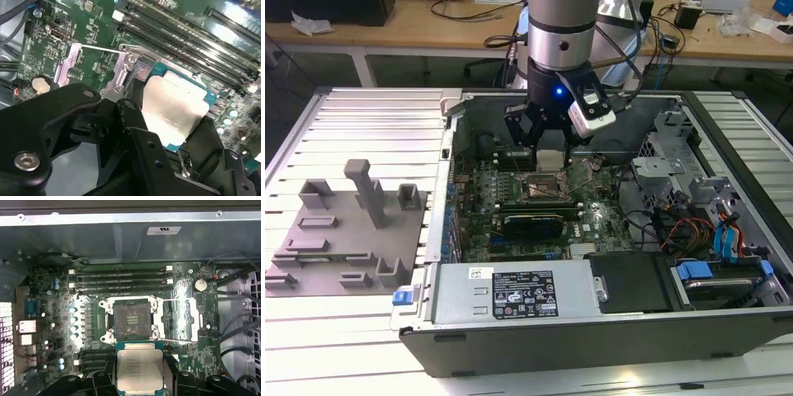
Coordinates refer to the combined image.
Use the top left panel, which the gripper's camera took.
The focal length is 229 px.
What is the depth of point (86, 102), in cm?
9.9
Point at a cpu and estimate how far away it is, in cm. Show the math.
Position in the image: (170, 110)
Edge pixels: (144, 85), (196, 126)
Apparent span = sqrt((196 - 144)**2 + (126 - 85)**2) = 66 px
Physical span ~ 4.2 cm
Distance = focal length * physical span / apparent span = 229 * 4.2 / 66 = 14.6 cm
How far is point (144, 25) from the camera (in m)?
0.219
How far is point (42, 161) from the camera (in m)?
0.063
